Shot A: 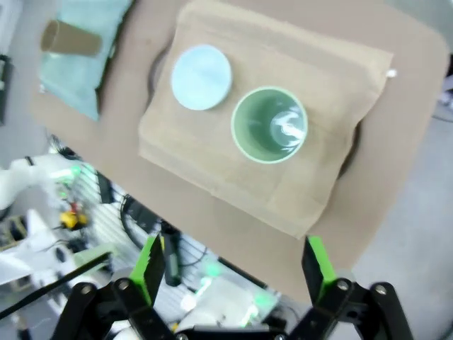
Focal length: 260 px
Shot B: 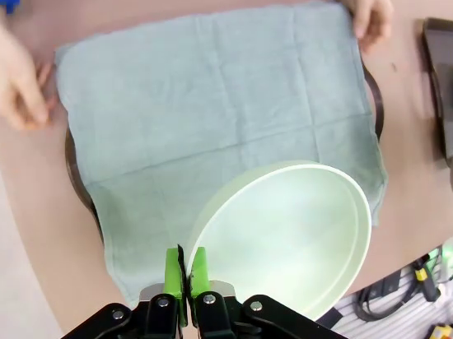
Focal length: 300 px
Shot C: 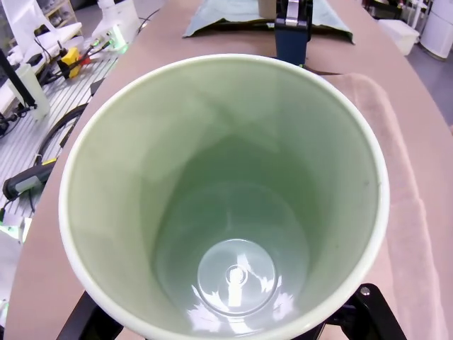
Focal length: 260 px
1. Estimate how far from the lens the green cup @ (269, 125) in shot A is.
The camera is 423 mm from the green cup @ (269, 125) in shot A.
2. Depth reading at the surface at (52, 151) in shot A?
Its depth is about 898 mm.
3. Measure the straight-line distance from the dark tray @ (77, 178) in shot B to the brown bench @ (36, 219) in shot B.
Approximately 100 mm.
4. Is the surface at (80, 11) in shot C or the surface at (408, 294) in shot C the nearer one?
The nearer one is the surface at (408, 294) in shot C.
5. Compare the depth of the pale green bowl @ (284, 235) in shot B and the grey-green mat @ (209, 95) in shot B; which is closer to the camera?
The pale green bowl sits closer.
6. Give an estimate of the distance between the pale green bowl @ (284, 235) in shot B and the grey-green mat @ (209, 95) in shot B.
Somewhere around 232 mm.
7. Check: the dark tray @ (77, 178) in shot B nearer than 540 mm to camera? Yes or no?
Yes.
